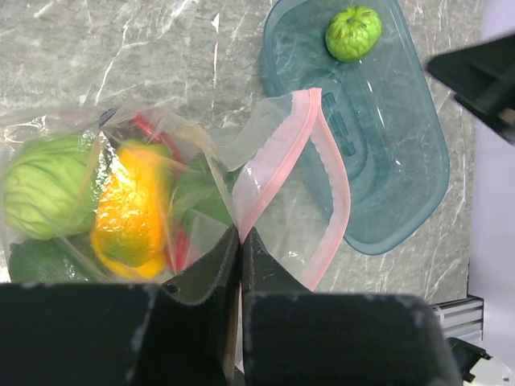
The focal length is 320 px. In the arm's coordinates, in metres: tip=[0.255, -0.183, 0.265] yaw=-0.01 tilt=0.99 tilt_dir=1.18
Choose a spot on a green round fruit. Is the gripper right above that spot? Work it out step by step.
Green round fruit: at (352, 34)
Spot straight below the gripper: (169, 216)
Offset right in the picture ≈ 0.252 m
Offset up in the picture ≈ 0.243 m
Picture right, in the arm's axes = (cos(yaw), sin(yaw)) = (cos(-0.01), sin(-0.01)) = (1.000, -0.010)
Picture up, in the arm's axes = (-sin(yaw), cos(yaw)) = (0.010, 1.000)
Move = offset right * picture right + offset up * picture up = 0.252 * (1.000, -0.010) + 0.243 * (0.010, 1.000) = (0.254, 0.240) m
Goal = tip + move = (0.255, -0.183) + (0.254, 0.240) = (0.509, 0.057) m
Distance to move = sqrt(0.254^2 + 0.240^2) = 0.349 m
Lined up (within 0.02 m)? 0.349 >= 0.02, so no
